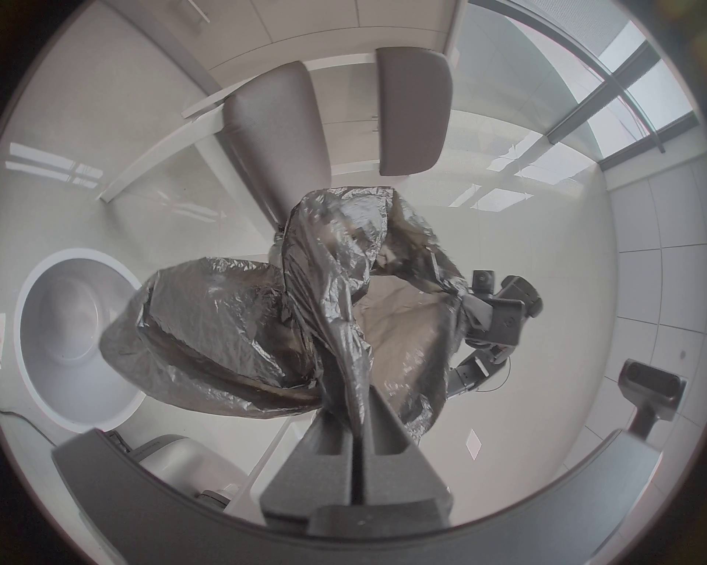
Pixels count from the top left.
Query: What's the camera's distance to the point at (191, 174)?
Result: 44.3 cm
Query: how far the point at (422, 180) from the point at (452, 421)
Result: 145.3 cm
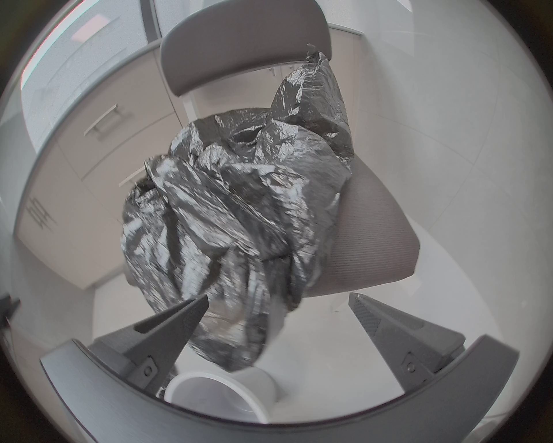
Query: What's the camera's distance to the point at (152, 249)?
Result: 10.8 cm
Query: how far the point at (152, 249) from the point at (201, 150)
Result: 15.8 cm
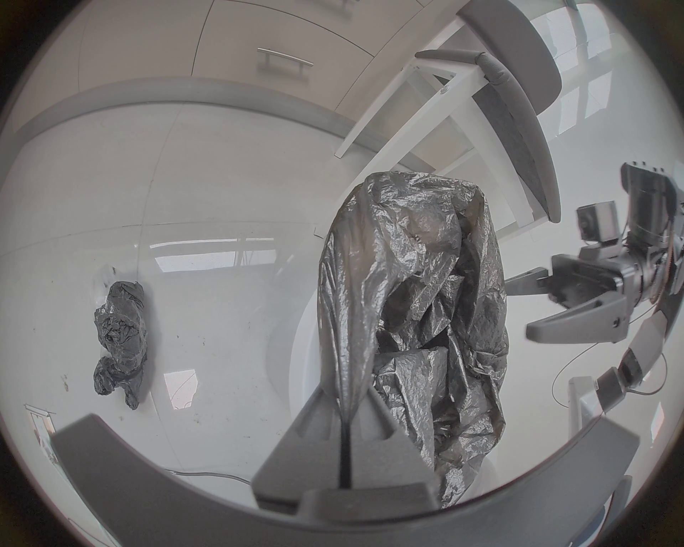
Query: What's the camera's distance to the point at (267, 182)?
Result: 40.2 cm
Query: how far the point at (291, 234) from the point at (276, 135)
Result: 36.1 cm
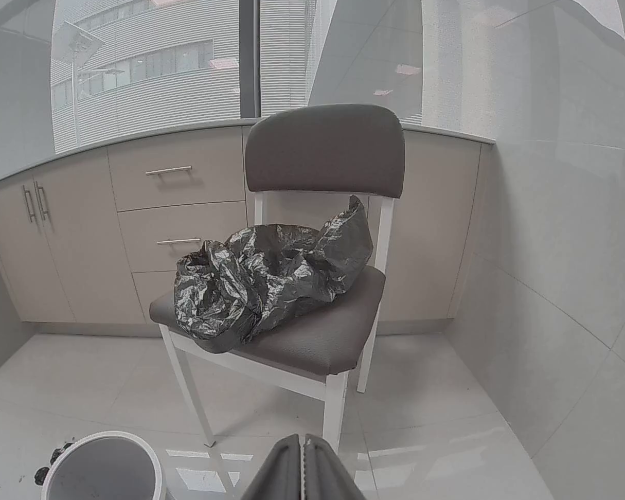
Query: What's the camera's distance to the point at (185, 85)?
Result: 113.3 cm
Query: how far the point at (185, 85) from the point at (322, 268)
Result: 126.1 cm
